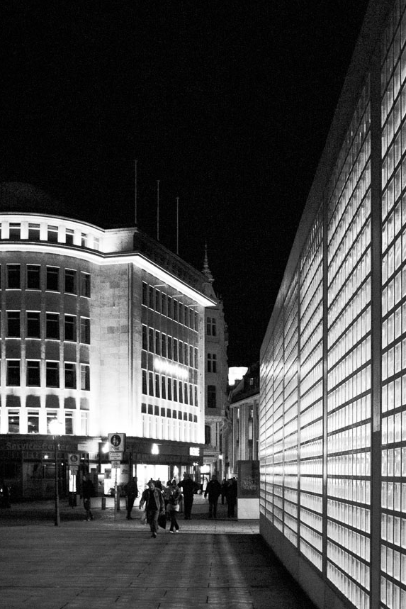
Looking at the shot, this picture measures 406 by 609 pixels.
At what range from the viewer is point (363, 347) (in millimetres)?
8196

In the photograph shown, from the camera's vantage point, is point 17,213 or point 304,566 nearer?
point 304,566

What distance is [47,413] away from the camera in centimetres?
7485

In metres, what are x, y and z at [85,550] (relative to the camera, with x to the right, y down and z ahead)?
(-2.94, 6.15, 25.61)

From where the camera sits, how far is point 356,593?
8.62 metres

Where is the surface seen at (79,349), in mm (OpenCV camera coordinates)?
(-9403, 3405, 78129)

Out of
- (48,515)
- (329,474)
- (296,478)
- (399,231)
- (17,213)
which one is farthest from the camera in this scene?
(17,213)

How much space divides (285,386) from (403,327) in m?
13.6

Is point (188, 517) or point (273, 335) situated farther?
point (188, 517)

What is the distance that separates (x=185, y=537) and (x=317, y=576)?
62.6 feet

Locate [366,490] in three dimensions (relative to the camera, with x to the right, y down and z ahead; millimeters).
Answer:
(1279, 1451, 7979)

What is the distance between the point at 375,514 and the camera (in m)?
7.28

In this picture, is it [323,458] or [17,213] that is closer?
[323,458]

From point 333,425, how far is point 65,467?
218ft

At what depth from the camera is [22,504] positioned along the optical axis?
69.4 m

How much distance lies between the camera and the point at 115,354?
263 ft

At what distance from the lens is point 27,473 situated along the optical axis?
2874 inches

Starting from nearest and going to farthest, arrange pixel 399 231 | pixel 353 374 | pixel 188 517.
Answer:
pixel 399 231 → pixel 353 374 → pixel 188 517

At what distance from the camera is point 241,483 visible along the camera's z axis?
41.2 metres

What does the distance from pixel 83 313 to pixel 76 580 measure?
61.4 meters

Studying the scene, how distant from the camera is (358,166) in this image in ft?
28.2

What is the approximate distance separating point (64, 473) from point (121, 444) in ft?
127

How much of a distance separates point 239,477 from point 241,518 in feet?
11.1
